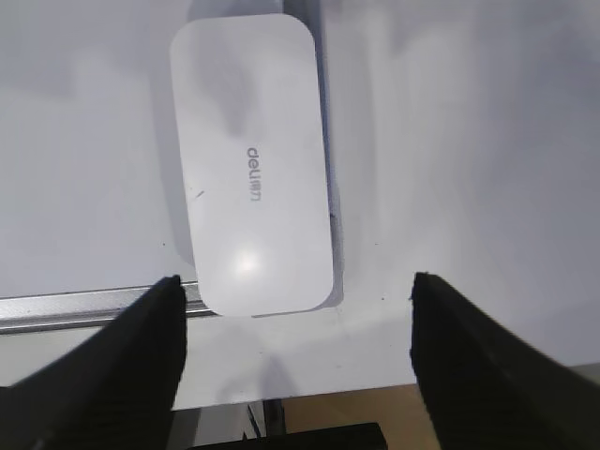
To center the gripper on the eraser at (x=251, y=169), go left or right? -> Left
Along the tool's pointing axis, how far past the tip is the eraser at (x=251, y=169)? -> 0.090 m
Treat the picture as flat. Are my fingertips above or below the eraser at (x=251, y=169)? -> Below
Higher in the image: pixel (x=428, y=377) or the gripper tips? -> The gripper tips
